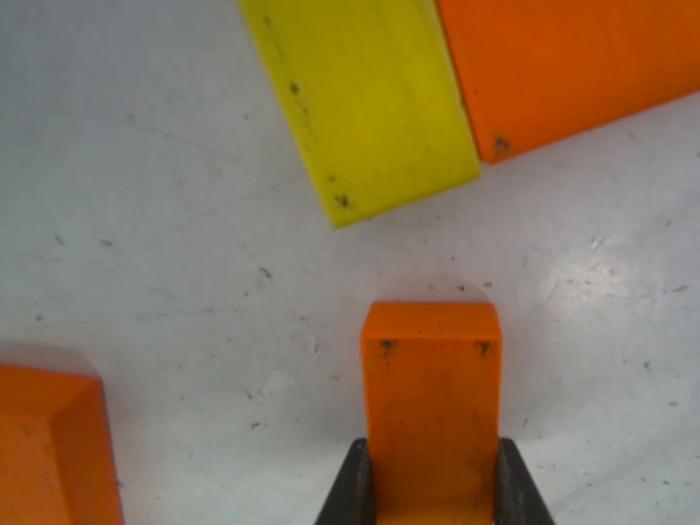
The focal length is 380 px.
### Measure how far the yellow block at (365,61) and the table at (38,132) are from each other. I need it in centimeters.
about 7.0 centimeters

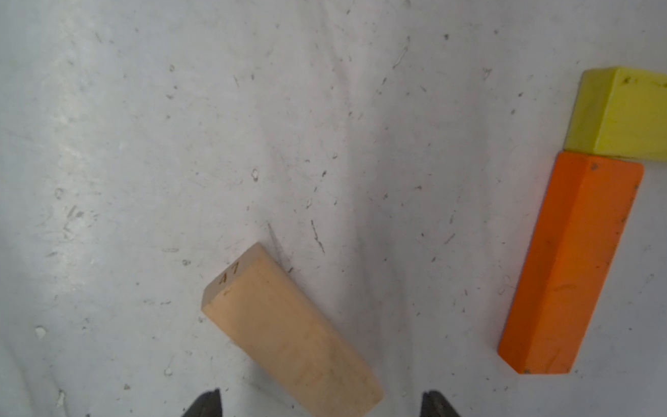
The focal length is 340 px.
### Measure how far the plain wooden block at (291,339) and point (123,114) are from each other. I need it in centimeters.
about 8.5 centimeters

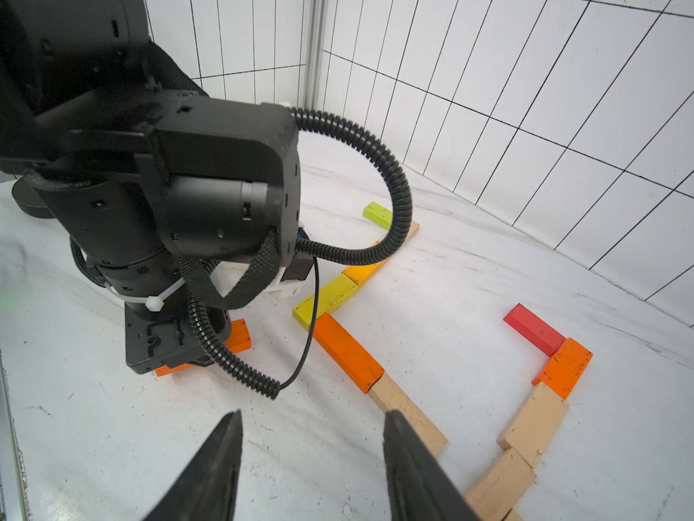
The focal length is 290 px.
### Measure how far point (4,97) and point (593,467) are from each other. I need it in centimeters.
about 47.0 centimeters

